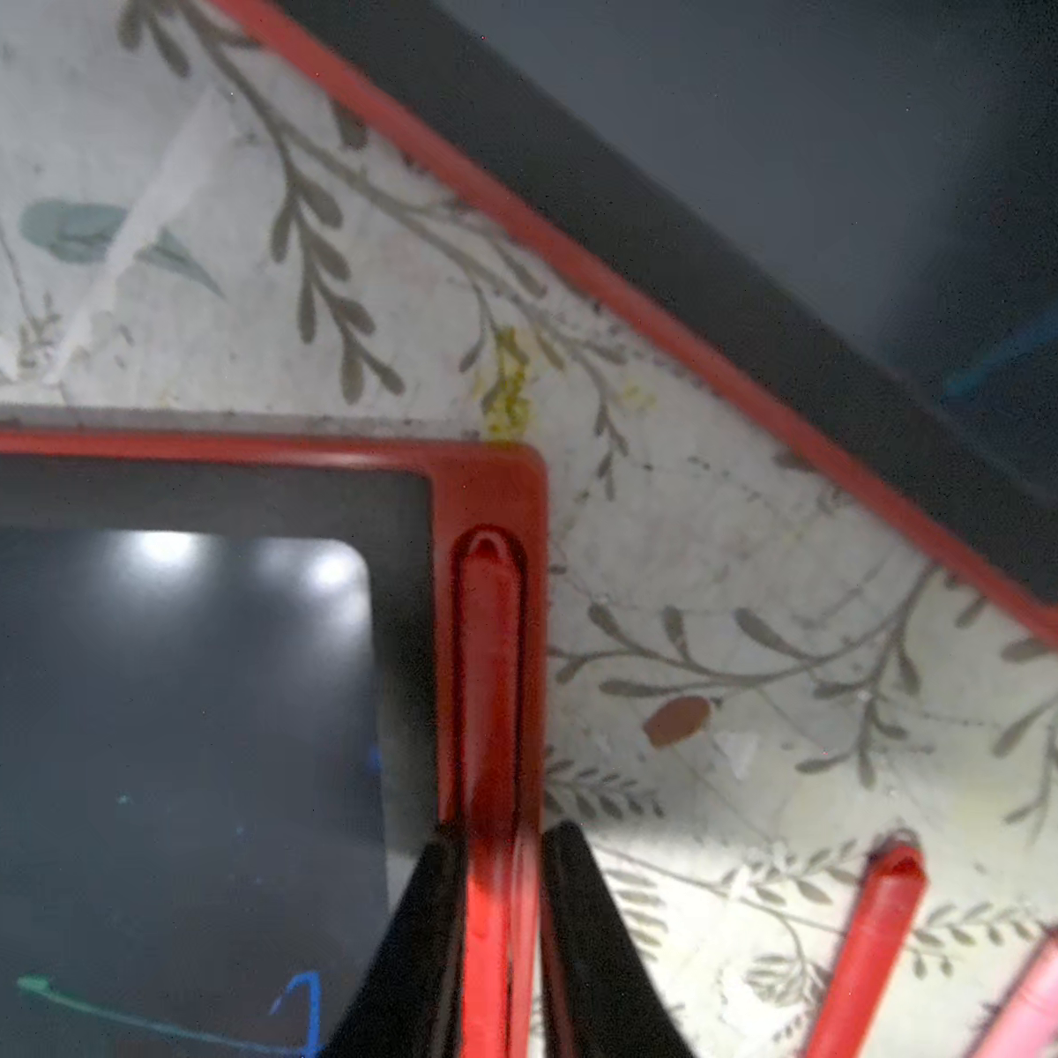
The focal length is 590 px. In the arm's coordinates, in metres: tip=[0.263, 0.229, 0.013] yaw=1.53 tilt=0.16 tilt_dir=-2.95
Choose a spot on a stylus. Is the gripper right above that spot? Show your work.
Stylus: at (493, 696)
Going straight down, the gripper lands at: (517, 856)
Offset right in the picture ~ -0.004 m
Offset up in the picture ~ 0.029 m
Picture right, in the arm's axes = (cos(yaw), sin(yaw)) = (cos(1.53), sin(1.53)) = (0.041, 0.999)
Picture up, in the arm's axes = (-sin(yaw), cos(yaw)) = (-0.999, 0.041)
Move = offset right * picture right + offset up * picture up = -0.004 * (0.041, 0.999) + 0.029 * (-0.999, 0.041) = (-0.029, -0.003) m
Goal = tip + move = (0.263, 0.229) + (-0.029, -0.003) = (0.234, 0.226) m
Distance to move = sqrt((-0.029)**2 + (-0.003)**2) = 0.029 m
Lined up (within 0.02 m)? 0.029 >= 0.02, so no
